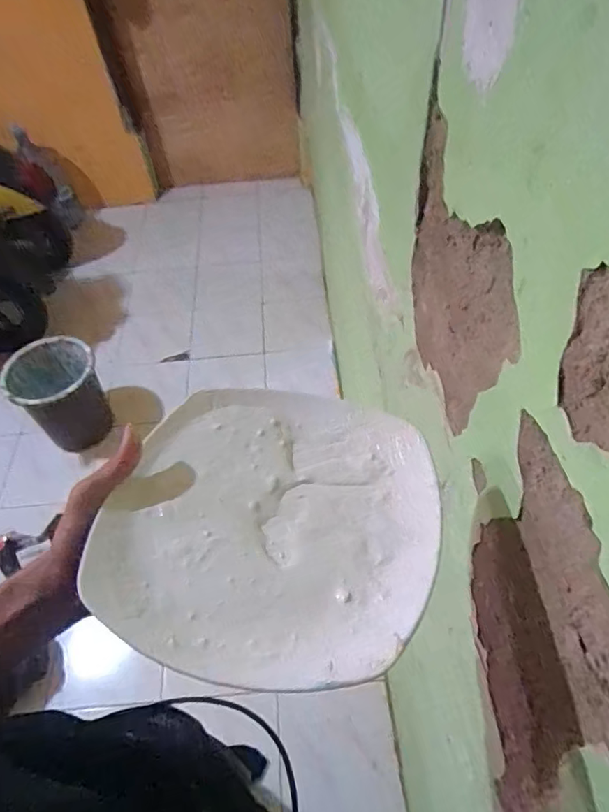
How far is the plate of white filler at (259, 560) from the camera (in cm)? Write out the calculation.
Edge pixels: (85, 546), (442, 544)
Real size: about 25.7 cm
Apparent size = sqrt((442 - 85)^2 + (546 - 544)^2) = 357 px
Focal length: about 520 px
Distance from the camera = focal length * real size / apparent size = 520 * 25.7 / 357 = 37.4 cm
